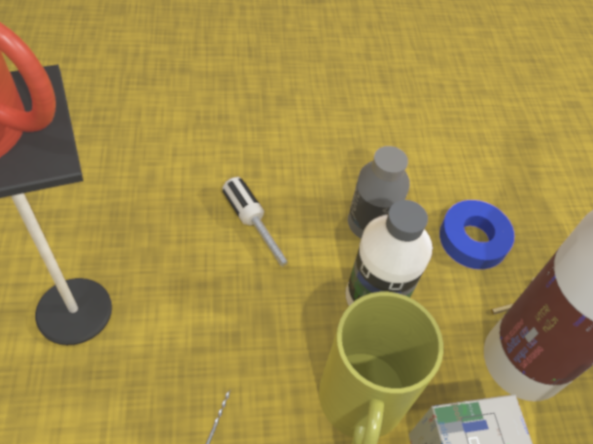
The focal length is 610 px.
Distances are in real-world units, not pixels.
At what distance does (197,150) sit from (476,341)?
13.34 inches

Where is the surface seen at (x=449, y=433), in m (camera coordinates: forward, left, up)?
(0.428, -0.107, -0.149)

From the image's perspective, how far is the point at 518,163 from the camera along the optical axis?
677 millimetres

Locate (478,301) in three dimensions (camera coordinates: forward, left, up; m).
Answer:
(0.574, -0.172, -0.075)

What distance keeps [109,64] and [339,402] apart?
471 mm

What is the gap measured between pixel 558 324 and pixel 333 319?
19.7cm

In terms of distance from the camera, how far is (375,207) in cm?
55.6

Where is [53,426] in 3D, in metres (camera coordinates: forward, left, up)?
(0.484, 0.187, -0.157)

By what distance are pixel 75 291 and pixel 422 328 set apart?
0.977ft

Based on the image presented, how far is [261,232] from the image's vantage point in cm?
58.1

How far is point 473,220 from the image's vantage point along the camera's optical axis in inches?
24.16

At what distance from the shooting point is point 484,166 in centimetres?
67.0

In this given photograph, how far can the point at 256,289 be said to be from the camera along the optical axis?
56.4cm

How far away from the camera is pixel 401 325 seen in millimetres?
471

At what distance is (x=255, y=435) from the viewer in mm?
491

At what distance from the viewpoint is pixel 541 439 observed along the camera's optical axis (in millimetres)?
505
